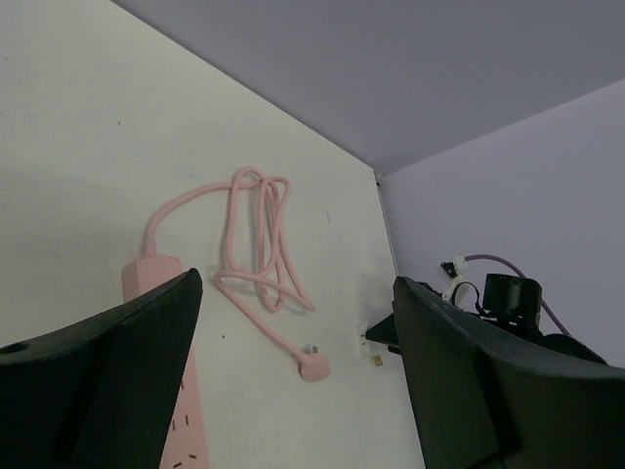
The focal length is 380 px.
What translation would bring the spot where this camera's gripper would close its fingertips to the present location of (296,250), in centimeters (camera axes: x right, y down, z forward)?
(-1.5, 0.2, 39.8)

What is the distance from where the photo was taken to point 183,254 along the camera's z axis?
1.257 feet

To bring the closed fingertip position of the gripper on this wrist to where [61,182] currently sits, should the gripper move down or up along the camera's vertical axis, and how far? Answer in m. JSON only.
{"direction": "up", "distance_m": 0.062}

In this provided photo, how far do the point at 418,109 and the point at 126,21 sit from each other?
1.577ft

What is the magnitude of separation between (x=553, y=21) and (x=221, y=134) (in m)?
0.482

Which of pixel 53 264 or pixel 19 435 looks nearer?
pixel 19 435

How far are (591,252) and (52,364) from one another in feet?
2.752

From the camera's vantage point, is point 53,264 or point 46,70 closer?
point 53,264

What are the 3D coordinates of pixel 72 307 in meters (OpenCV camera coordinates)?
(-0.181, 0.053, 0.287)

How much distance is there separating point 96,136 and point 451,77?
0.524m

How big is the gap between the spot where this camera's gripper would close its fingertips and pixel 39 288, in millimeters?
227

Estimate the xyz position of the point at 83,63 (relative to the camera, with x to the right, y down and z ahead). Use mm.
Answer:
(-211, -160, 350)

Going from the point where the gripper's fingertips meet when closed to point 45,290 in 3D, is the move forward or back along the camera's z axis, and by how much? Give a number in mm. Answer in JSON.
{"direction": "forward", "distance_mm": 126}

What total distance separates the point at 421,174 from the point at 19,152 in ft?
2.589

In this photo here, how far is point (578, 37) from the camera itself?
56.3 centimetres

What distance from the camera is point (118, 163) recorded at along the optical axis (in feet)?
1.155

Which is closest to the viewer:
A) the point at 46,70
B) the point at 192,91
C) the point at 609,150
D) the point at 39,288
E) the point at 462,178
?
the point at 39,288

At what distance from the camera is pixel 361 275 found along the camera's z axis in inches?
27.19

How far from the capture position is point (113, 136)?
35.6cm

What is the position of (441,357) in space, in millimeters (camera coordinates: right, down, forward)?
(32, 30, 93)

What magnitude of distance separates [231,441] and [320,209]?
0.374 metres

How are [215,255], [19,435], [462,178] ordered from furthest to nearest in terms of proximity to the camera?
[462,178], [215,255], [19,435]

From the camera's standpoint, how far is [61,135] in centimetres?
31.5

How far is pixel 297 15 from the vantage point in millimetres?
451

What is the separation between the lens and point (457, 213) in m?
0.843

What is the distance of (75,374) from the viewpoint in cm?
7.2

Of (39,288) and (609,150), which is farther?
(609,150)
